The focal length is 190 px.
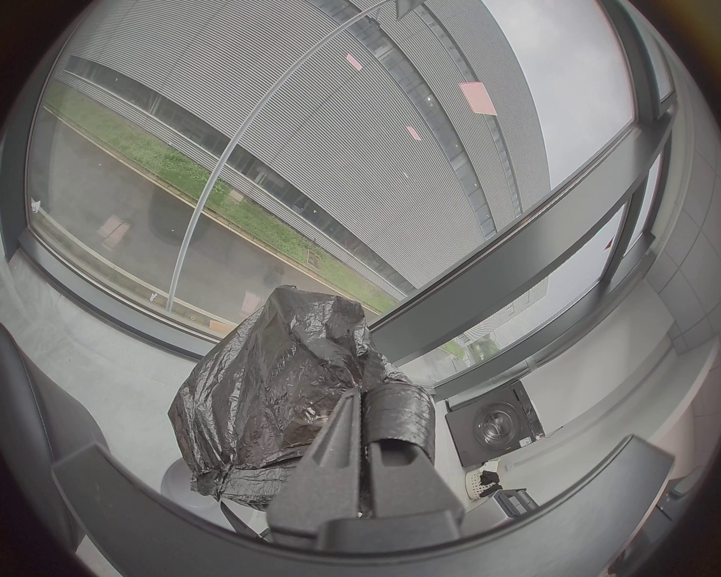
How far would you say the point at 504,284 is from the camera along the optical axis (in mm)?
452

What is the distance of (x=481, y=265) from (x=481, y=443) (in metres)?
1.806

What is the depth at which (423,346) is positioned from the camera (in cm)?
54.6

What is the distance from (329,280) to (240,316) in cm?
31.7

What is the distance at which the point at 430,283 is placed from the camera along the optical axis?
0.611 m

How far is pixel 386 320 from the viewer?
0.674 m

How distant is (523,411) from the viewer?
46.15 inches

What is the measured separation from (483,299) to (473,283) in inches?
2.24

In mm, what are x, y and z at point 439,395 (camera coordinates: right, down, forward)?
(732, 989, 1599)

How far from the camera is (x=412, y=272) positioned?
625mm

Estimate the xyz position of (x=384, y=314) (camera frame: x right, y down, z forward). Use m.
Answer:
(0.083, 0.090, 0.678)

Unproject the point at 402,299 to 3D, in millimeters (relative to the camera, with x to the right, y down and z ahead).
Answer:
(141, 34, 645)

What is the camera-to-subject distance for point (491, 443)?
4.010 feet

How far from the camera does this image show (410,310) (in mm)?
628

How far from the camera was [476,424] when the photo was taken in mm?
1401
